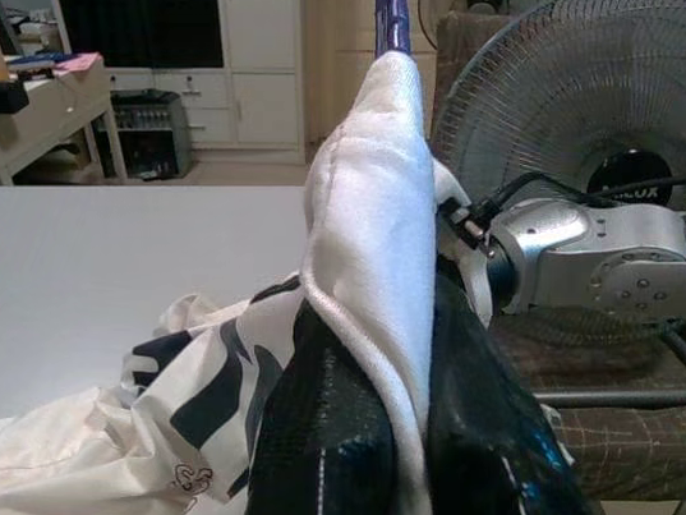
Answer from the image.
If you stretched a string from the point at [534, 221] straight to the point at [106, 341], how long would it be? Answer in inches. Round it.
13 in
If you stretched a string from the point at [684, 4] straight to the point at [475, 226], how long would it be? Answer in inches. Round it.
17 in
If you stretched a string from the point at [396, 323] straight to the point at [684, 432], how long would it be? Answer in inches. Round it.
34 in
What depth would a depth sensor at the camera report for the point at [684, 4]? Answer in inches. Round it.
20 in
